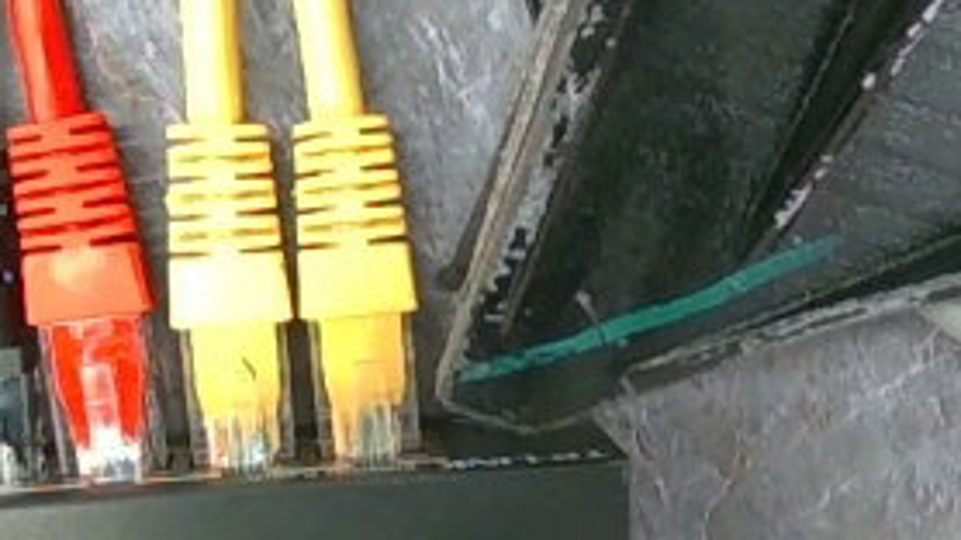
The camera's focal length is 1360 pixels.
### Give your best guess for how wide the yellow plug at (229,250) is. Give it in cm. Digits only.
1.3

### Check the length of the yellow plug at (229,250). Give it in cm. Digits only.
3.8

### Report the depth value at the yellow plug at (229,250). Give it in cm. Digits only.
14.8

